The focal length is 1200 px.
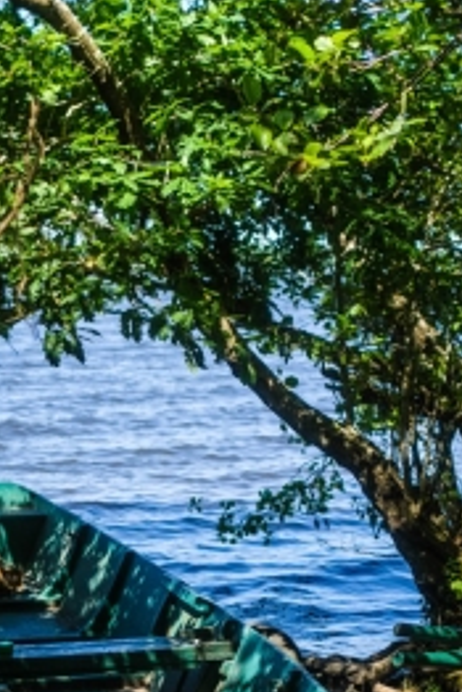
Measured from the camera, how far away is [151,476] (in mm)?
23522

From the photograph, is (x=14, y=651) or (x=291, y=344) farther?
(x=291, y=344)

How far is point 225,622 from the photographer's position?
8933 mm

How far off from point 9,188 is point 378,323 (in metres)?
4.40

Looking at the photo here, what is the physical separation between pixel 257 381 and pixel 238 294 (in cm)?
93

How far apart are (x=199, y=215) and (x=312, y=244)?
1121 mm

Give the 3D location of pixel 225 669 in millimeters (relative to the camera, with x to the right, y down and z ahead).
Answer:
(-38, 2377, 8623)

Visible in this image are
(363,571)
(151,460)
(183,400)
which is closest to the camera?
(363,571)

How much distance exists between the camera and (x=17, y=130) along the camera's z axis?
27.2ft

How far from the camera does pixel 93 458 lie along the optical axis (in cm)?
2523

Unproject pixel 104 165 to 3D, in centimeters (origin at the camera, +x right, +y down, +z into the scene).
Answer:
(-83, -117, 793)

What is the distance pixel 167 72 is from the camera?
881cm

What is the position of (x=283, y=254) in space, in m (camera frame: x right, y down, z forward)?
(0.42, -0.71, 9.58)

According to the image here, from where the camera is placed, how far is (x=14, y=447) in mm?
26398

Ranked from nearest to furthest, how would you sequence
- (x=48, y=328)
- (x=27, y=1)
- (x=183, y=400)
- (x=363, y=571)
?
(x=48, y=328) → (x=27, y=1) → (x=363, y=571) → (x=183, y=400)

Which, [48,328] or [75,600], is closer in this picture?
[48,328]

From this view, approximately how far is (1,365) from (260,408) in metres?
12.5

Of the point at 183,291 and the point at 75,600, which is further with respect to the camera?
the point at 75,600

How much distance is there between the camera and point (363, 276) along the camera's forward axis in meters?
9.64

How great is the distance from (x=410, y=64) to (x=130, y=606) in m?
5.15

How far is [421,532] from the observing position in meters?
10.5

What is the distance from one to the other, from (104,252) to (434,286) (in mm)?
3029

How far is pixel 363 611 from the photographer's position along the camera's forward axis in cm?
1479
